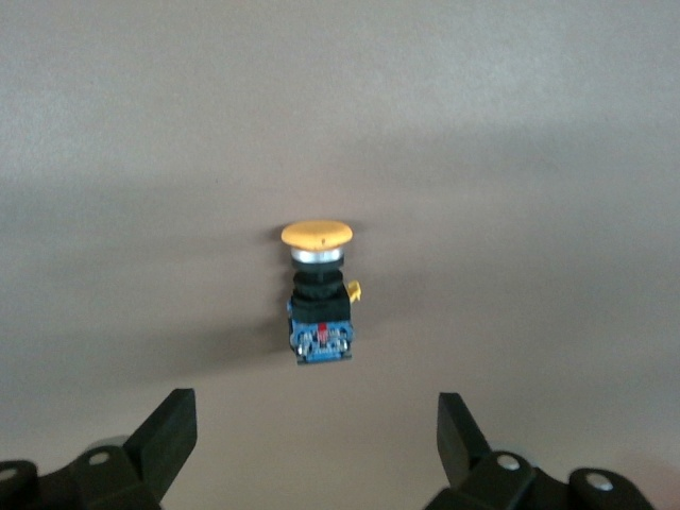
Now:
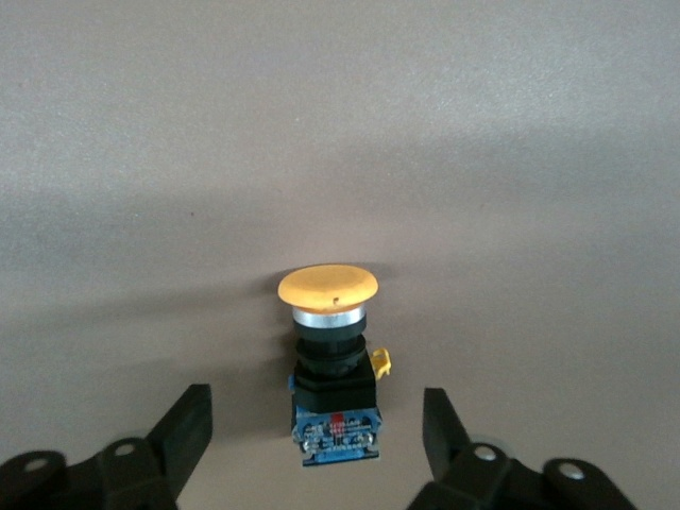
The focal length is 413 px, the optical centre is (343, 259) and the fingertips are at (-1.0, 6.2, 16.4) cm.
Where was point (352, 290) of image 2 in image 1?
[335, 235]
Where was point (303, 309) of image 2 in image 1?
[299, 248]
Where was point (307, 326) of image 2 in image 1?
[301, 261]
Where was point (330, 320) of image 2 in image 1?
[319, 256]
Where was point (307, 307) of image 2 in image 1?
[302, 246]
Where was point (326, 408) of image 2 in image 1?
[315, 320]
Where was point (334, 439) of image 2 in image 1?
[320, 344]
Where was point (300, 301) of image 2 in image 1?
[297, 241]
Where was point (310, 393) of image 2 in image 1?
[303, 310]
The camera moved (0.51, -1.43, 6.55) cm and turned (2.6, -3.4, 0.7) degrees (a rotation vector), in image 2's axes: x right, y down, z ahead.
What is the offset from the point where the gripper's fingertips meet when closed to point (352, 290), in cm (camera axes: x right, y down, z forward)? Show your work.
Same point in image 1: (335, 235)
Lens distortion: small
With the camera's turn undone = (335, 235) rotated by (-2.6, 3.4, -0.7) degrees = (359, 254)
Shift in y = 254 - 290 = -36 px
Pixels from centre = 254 - 259 = -5 px
Depth = (focal length × move down - pixels from centre × move ahead) / shift = (413 × (-1.43) - (-5) × 6.55) / (-36) = (-590.59 - (-32.75)) / (-36) = -557.84 / (-36) = 15.5 cm
Right of the camera = (x - centre x) × depth / focal length = (352 - 343) × 15.5 / 413 = 0.3 cm
Down from the camera = (y - centre y) × depth / focal length = (290 - 259) × 15.5 / 413 = 1.2 cm
Offset = (right, down, depth) - fingertips = (0.3, 1.2, 15.5) - (-1.0, 6.2, 16.4) = (1.3, -5.0, -0.9) cm
Between the fingers? no
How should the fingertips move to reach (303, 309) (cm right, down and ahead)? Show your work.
Same point in image 1: (299, 248)
Lens distortion: small
With the camera's turn undone = (299, 248) rotated by (-2.6, 3.4, -0.7) degrees = (324, 267)
Shift in y = 267 - 309 = -42 px
Pixels from centre = 267 - 259 = 8 px
Depth = (focal length × move down - pixels from centre × move ahead) / shift = (413 × (-1.43) - 8 × 6.55) / (-42) = (-590.59 - 52.4) / (-42) = -642.99 / (-42) = 15.3 cm
Right of the camera = (x - centre x) × depth / focal length = (303 - 343) × 15.3 / 413 = -1.5 cm
Down from the camera = (y - centre y) × depth / focal length = (309 - 259) × 15.3 / 413 = 1.9 cm
Offset = (right, down, depth) - fingertips = (-1.5, 1.9, 15.3) - (-1.0, 6.2, 16.4) = (-0.5, -4.3, -1.1) cm
Between the fingers? no
